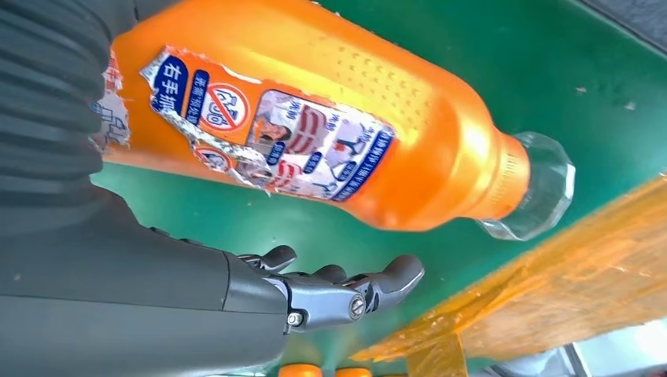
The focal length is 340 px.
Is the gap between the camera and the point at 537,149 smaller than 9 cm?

no

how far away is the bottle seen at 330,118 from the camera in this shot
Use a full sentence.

Along the camera's viewing axis, the bottle seen at 330,118 is 12.1 cm out.

